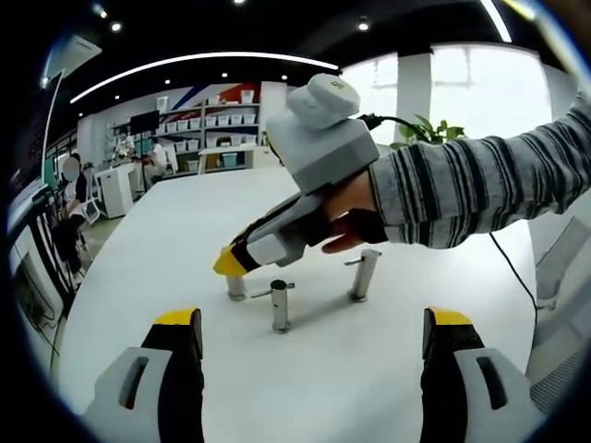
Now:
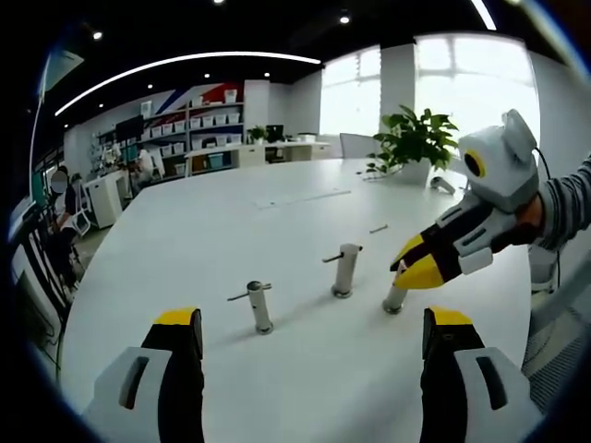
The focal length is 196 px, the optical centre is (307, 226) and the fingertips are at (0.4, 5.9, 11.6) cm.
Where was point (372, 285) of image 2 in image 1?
[390, 291]
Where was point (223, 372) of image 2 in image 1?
[233, 368]
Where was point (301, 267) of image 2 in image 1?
[322, 268]
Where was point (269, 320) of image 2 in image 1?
[287, 320]
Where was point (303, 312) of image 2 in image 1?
[320, 313]
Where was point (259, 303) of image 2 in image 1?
[281, 302]
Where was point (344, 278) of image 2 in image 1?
[362, 282]
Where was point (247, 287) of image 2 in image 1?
[271, 285]
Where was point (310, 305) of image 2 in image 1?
[328, 307]
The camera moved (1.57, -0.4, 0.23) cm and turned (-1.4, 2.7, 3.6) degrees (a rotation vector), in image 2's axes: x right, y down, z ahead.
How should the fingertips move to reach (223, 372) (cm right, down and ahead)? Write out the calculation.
Same point in image 1: (233, 368)
Lens distortion: too large to triangulate
Depth by eye ≈ 12.6 cm
Right of the camera ≈ -7.5 cm
Down from the camera ≈ 13.0 cm
Offset = (right, down, depth) - fingertips = (-7.5, 13.0, 12.6) - (0.4, 5.9, 11.6) = (-7.9, 7.1, 1.0) cm
Is that point where the fingertips would close? no
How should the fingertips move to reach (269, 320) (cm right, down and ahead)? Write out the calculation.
Same point in image 1: (287, 320)
Lens distortion: too large to triangulate
Depth by eye ≈ 17.2 cm
Right of the camera ≈ -3.7 cm
Down from the camera ≈ 9.2 cm
Offset = (right, down, depth) - fingertips = (-3.7, 9.2, 17.2) - (0.4, 5.9, 11.6) = (-4.1, 3.3, 5.6) cm
Is that point where the fingertips would close? no
